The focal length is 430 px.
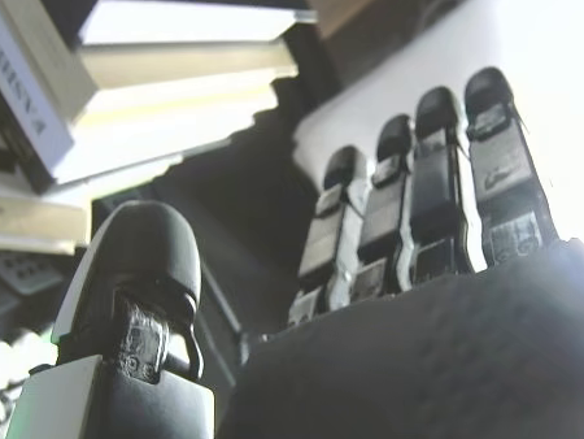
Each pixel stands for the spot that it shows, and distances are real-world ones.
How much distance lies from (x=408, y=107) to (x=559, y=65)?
0.841 feet

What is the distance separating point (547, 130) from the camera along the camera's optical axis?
643 millimetres

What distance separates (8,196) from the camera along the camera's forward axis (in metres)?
0.27

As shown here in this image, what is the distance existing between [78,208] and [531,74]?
633 mm

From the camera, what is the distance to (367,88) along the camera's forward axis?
0.80 meters

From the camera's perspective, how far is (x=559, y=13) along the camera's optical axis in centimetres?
55.5

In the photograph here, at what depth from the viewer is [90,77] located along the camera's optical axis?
0.21 metres

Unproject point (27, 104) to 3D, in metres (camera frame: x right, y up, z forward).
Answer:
(-0.134, 0.058, 0.240)

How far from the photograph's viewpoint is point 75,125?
0.759ft

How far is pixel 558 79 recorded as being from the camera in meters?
0.60

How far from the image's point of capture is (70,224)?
0.940ft

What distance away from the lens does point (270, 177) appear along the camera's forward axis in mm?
1153

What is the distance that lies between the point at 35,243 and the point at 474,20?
0.64 meters

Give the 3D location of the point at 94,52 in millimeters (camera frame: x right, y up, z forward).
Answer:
(-92, 78, 218)

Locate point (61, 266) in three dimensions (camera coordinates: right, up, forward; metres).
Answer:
(-0.326, -0.069, 0.657)
